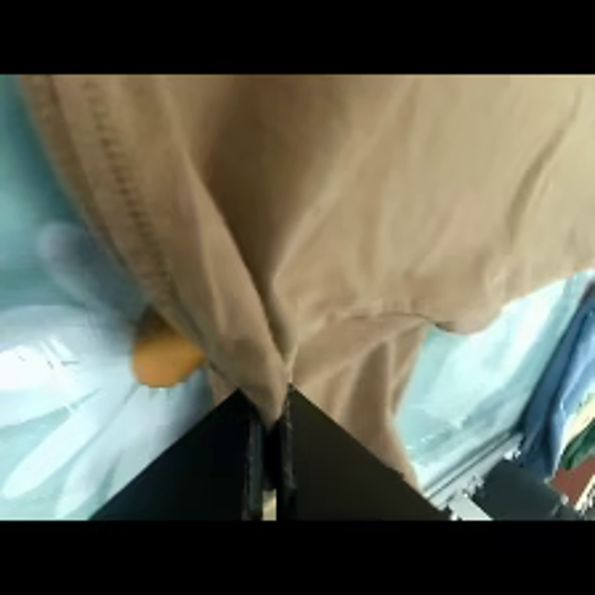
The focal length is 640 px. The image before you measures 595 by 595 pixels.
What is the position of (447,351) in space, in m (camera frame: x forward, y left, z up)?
(0.409, -0.109, -0.028)

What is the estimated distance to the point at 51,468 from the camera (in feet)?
0.57

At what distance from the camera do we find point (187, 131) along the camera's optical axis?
6.30 inches

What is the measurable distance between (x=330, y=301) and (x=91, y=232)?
0.12 metres

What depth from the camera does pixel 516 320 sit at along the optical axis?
51.9cm

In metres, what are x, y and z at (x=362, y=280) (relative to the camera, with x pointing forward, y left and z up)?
(0.261, -0.035, 0.011)

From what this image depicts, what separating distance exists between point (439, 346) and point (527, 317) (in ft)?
0.62

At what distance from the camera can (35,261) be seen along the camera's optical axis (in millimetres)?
140

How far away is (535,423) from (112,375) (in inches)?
27.59

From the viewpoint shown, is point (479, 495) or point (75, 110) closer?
point (75, 110)

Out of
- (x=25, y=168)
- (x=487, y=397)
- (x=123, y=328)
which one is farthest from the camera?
(x=487, y=397)

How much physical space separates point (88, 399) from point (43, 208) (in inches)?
2.35

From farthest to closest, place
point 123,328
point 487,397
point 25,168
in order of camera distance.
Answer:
point 487,397 > point 123,328 > point 25,168

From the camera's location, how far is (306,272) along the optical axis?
23.0 centimetres

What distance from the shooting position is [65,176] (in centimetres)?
13.5

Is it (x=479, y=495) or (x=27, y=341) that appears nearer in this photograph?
(x=27, y=341)

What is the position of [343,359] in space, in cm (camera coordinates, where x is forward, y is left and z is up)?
(27.6, -2.9, -2.3)

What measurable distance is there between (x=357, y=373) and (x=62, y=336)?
6.78 inches

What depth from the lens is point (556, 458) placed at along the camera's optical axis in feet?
2.56

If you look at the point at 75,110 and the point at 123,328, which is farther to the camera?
the point at 123,328

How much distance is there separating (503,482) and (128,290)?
584 mm

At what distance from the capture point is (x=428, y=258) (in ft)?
0.99

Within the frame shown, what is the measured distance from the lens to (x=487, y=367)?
51.7 cm
